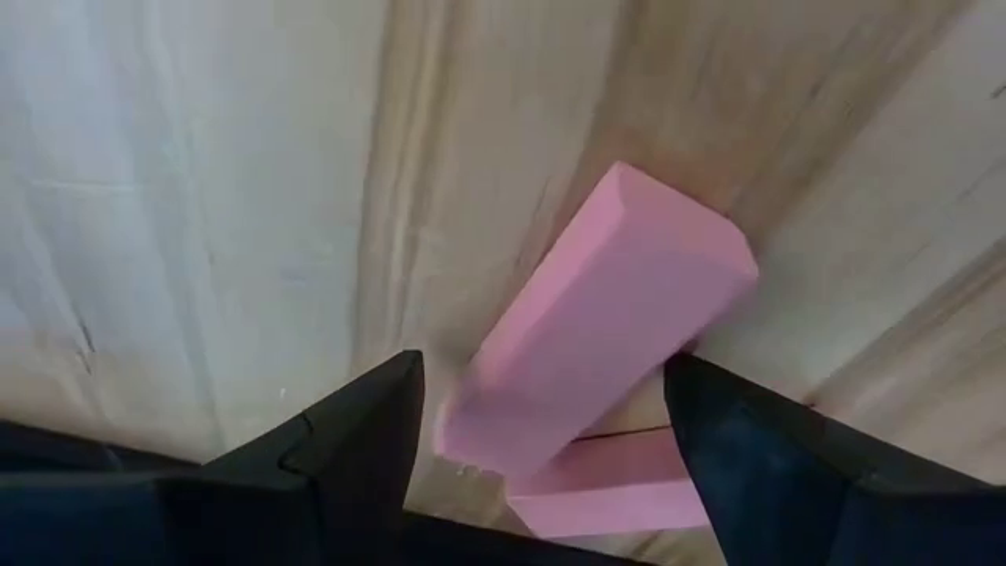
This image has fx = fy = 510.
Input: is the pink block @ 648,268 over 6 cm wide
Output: no
